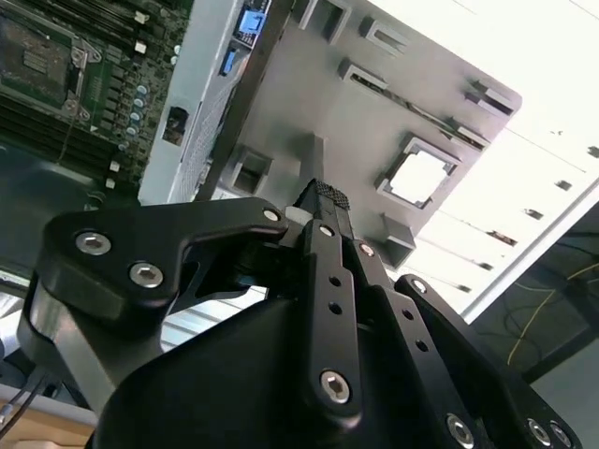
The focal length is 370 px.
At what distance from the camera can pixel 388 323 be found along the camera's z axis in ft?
0.303

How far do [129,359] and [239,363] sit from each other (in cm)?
2.0

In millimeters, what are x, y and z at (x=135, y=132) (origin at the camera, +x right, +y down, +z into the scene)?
(-151, -83, 341)

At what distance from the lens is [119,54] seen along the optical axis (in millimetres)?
312

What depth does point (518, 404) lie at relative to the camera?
8.7cm

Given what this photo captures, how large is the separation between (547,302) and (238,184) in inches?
64.42

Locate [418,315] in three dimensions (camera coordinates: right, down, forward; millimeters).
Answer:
(33, 25, 100)

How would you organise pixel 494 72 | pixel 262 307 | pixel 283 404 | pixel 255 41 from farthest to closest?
1. pixel 494 72
2. pixel 255 41
3. pixel 262 307
4. pixel 283 404

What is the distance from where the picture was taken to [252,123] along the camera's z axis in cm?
35.2

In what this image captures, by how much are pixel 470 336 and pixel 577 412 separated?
6.562 feet

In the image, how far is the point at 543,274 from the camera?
141.7 centimetres

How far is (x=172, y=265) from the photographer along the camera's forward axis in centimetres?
7.8

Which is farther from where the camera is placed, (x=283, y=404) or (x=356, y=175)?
(x=356, y=175)

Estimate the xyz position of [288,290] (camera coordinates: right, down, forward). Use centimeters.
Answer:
(-0.3, 2.0, 10.9)

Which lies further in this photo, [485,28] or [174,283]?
[485,28]

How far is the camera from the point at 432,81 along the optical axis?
0.324 metres

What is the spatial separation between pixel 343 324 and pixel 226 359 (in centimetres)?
2.7

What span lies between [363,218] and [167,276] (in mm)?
339

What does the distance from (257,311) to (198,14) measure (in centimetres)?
13.7

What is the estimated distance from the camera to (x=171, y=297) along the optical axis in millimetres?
72

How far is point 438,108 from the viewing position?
1.099 feet

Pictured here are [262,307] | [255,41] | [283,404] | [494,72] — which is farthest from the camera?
[494,72]

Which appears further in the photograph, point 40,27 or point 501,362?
point 40,27
